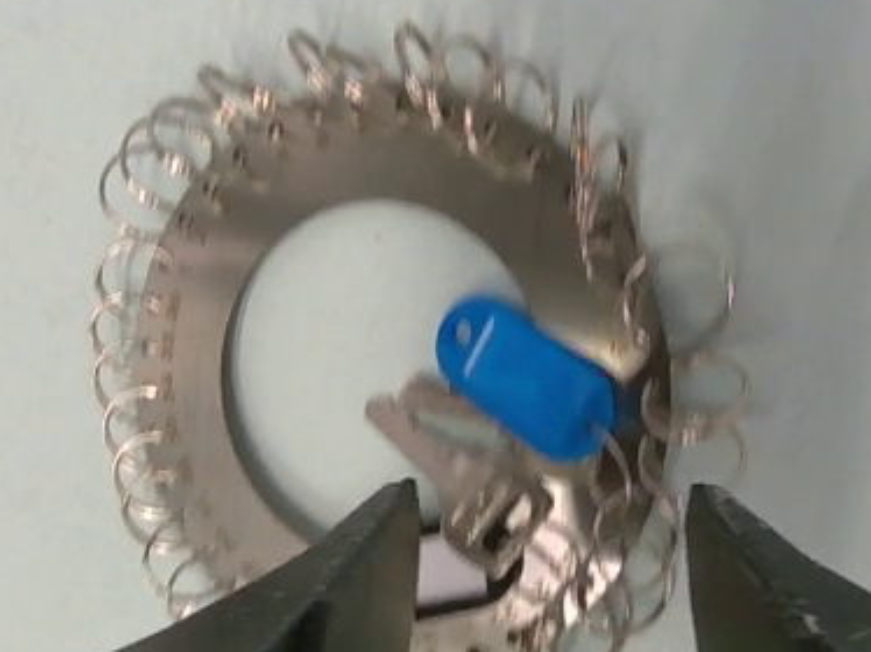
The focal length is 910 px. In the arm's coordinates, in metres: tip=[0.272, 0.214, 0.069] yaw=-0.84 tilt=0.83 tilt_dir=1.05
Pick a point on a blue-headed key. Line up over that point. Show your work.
Blue-headed key: at (532, 383)
Where the gripper would land: (635, 452)
Gap right in the picture ≈ -0.022 m
Gap up in the picture ≈ 0.016 m
Picture right, in the arm's axes = (cos(yaw), sin(yaw)) = (cos(-0.84), sin(-0.84)) = (0.667, -0.745)
Picture up, in the arm's axes = (-sin(yaw), cos(yaw)) = (0.745, 0.667)
Move = gap right · picture right + gap up · picture up = -0.022 · (0.667, -0.745) + 0.016 · (0.745, 0.667) = (-0.003, 0.027) m
New position = tip + move = (0.272, 0.214) + (-0.003, 0.027) = (0.269, 0.241) m
Distance to move = √((-0.003)² + 0.027²) = 0.027 m
Already lined up (within 0.02 m)? 0.027 ≥ 0.02, so no
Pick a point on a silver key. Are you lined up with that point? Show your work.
Silver key: at (494, 506)
Where the gripper would land: (635, 452)
Gap right in the picture ≈ -0.034 m
Gap up in the picture ≈ -0.014 m
Picture right, in the arm's axes = (cos(yaw), sin(yaw)) = (cos(-0.84), sin(-0.84)) = (0.667, -0.745)
Picture up, in the arm's axes = (-sin(yaw), cos(yaw)) = (0.745, 0.667)
Move = gap right · picture right + gap up · picture up = -0.034 · (0.667, -0.745) + (-0.014) · (0.745, 0.667) = (-0.033, 0.016) m
New position = tip + move = (0.272, 0.214) + (-0.033, 0.016) = (0.239, 0.230) m
Distance to move = √((-0.033)² + 0.016²) = 0.037 m
Lined up (within 0.02 m)? 0.037 ≥ 0.02, so no
